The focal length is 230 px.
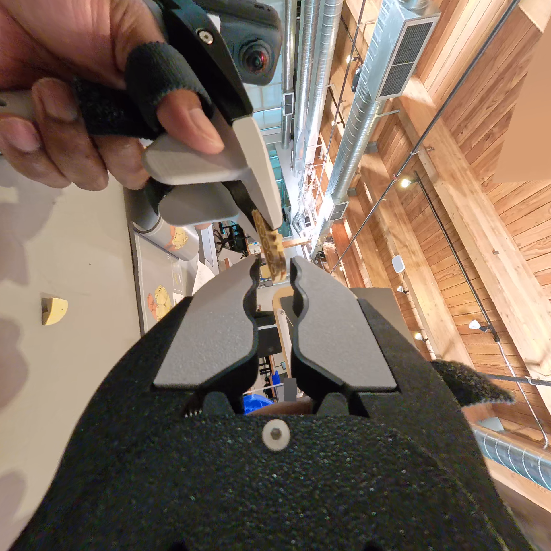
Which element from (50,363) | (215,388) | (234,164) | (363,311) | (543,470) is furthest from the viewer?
(543,470)

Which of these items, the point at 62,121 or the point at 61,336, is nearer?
the point at 62,121

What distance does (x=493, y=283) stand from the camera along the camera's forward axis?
2.226 m

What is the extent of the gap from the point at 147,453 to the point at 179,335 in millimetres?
35

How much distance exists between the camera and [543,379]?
5.975 ft

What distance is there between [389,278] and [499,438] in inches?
120.09

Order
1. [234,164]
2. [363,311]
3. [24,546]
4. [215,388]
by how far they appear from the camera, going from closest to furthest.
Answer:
[24,546] → [215,388] → [363,311] → [234,164]

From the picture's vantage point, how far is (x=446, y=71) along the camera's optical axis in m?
2.595

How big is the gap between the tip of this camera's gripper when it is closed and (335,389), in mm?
91

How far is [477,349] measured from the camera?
9.876 feet

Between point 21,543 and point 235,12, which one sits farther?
point 235,12

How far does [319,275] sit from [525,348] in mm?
3011

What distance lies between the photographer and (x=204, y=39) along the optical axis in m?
0.108

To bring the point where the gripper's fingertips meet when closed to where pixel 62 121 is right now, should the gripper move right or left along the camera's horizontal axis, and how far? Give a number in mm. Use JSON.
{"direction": "left", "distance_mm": 100}

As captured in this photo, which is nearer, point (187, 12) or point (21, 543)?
point (21, 543)

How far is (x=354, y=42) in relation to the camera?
3427 millimetres

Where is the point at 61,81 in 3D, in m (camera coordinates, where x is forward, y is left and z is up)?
(0.106, 0.098, 0.088)

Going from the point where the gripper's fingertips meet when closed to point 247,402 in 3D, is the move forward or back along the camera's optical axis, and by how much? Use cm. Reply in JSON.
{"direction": "forward", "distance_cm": 12.3}

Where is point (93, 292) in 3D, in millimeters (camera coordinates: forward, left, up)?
(187, 147, -14)

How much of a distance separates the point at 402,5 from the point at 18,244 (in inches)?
127.93

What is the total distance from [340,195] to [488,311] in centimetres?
292.8

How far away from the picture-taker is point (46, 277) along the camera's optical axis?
14.8 cm

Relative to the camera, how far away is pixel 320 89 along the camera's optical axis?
15.649ft

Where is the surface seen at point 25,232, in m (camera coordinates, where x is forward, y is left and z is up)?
(0.142, 0.153, 0.026)

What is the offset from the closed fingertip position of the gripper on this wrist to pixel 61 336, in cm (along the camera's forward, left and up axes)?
(0.6, 13.9, -4.9)

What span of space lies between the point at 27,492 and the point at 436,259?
4.120 meters

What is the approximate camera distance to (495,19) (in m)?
2.032
